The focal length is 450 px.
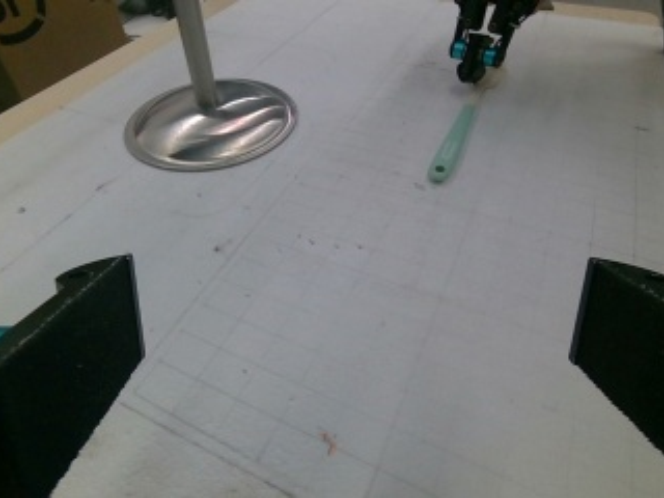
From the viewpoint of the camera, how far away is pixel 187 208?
0.308 meters

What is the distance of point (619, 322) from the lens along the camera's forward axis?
8.3cm

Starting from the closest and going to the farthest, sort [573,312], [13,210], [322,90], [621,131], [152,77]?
[573,312] → [13,210] → [621,131] → [322,90] → [152,77]

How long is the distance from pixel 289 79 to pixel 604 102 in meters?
0.284

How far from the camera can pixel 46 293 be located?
257 mm

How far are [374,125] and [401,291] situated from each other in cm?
17.6

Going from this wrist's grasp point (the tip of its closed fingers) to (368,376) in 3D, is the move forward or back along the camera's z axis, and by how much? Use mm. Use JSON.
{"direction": "forward", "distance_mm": 107}

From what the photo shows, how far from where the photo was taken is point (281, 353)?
22.9cm

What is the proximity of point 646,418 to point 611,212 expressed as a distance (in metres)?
0.263

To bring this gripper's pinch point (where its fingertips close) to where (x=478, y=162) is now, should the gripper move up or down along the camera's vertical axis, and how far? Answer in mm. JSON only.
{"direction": "up", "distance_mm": 72}

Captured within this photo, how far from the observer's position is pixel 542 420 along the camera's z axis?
0.205 m

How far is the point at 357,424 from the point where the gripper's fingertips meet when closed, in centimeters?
11.5

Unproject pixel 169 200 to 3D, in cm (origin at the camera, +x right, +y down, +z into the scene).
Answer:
(-11.6, -3.5, 31.5)

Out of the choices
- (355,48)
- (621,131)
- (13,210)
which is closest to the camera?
(13,210)

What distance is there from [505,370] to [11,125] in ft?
1.455

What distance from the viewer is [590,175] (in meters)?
0.329

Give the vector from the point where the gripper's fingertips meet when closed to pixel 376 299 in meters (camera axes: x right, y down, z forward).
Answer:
(0.020, 0.021, 0.139)

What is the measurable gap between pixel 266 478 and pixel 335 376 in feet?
0.182

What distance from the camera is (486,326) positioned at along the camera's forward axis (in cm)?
24.0

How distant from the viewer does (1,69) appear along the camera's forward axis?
137.5 centimetres

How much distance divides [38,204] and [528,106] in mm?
400

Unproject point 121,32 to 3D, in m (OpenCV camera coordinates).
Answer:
(-0.813, -0.837, 1.691)

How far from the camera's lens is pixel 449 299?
0.829 ft

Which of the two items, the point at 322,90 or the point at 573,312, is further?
the point at 322,90

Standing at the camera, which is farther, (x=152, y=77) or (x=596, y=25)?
(x=596, y=25)

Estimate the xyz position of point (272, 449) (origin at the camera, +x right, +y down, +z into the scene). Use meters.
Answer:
(-0.026, 0.088, 0.196)

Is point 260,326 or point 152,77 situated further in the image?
point 152,77
